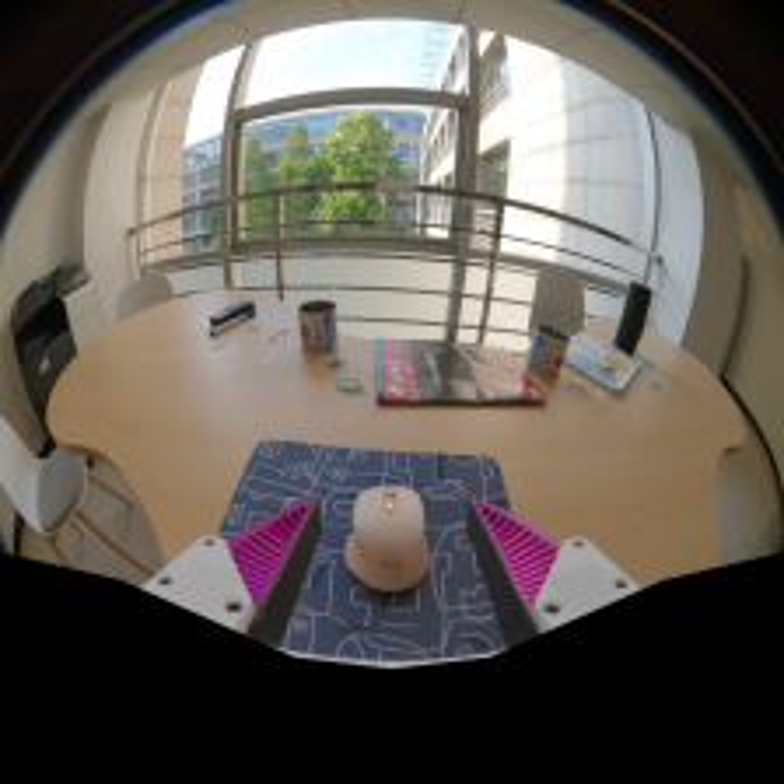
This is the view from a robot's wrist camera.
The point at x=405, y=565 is 3.4 cm above the table.
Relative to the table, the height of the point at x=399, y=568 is 3.2 cm.
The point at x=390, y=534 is 5.1 cm above the table.
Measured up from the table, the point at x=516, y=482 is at 0.0 cm.
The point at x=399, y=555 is 4.2 cm above the table.
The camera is 27.1 cm above the table.
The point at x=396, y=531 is 5.2 cm above the table.
